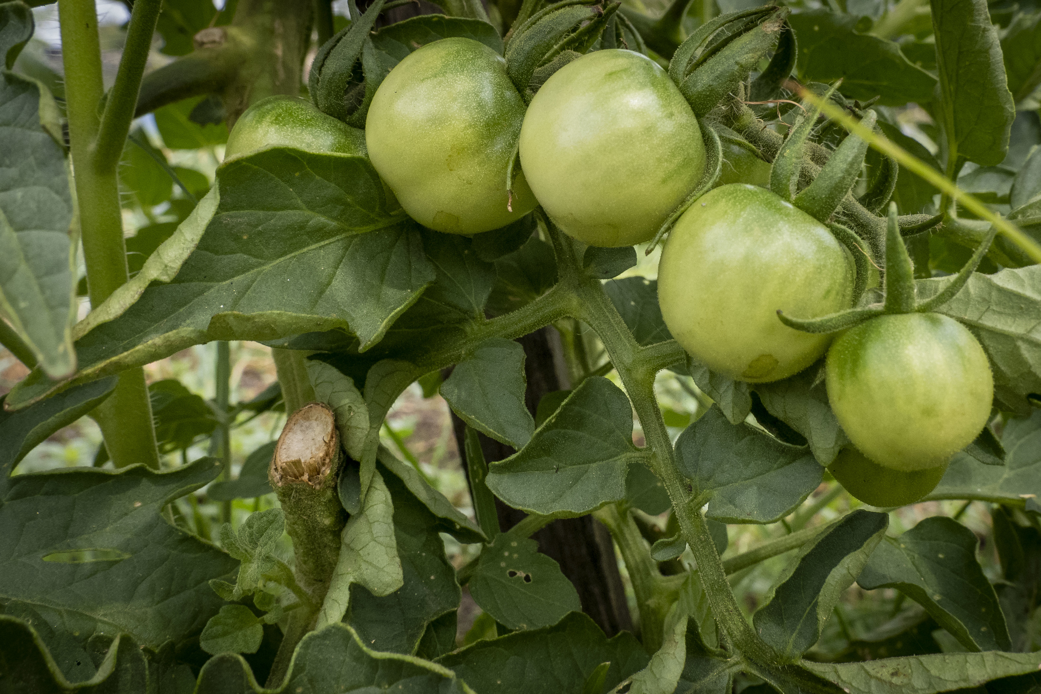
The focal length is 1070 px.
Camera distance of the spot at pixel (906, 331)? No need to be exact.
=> It's 30 cm away.
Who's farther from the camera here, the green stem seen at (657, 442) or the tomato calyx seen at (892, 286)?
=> the green stem
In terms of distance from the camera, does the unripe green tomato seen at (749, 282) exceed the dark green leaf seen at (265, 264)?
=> no
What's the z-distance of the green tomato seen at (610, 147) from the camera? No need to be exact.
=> Looks like 31 cm.
